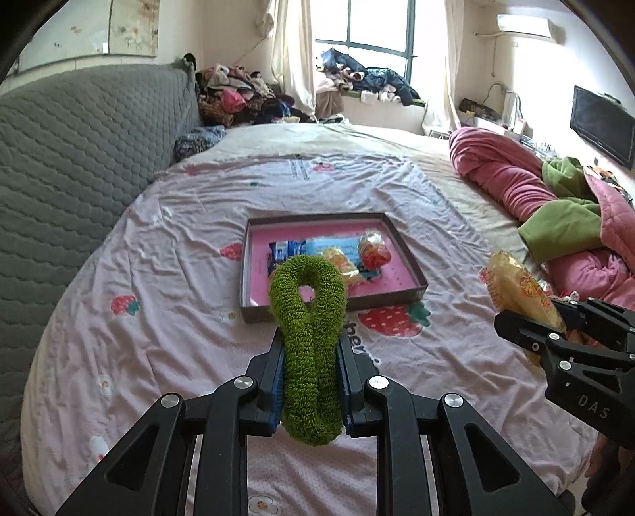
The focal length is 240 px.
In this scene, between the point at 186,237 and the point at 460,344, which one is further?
the point at 186,237

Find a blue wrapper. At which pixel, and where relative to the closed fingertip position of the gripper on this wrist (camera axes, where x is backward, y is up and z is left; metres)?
[301, 247], offset (-0.341, 0.081, 0.023)

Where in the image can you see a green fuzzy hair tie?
(307, 317)

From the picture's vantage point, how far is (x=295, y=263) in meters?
0.13

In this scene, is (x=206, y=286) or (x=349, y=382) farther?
(x=206, y=286)

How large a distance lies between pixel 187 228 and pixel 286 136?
3.017ft

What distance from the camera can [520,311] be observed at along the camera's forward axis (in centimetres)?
11.2

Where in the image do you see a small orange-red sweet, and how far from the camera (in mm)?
[373,249], 410 mm

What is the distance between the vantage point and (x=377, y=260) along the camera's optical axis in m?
0.41

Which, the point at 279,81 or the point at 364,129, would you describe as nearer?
the point at 364,129

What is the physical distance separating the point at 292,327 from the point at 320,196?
0.55 m

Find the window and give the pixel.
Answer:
[377, 31]

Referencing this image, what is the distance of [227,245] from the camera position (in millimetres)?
480

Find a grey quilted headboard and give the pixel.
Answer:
(79, 151)

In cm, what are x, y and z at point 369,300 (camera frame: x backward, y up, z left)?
(-36.9, -4.3, -8.6)

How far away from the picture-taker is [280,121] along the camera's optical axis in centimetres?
160.4

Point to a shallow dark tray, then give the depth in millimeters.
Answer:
(412, 273), 425 millimeters

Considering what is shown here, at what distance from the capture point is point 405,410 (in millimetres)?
65

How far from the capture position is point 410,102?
7.289ft

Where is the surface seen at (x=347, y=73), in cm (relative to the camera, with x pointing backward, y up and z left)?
(-209.8, 226.7, -38.1)

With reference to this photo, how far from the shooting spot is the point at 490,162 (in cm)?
69.1

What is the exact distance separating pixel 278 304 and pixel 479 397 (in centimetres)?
32.4

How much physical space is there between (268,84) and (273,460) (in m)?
2.47
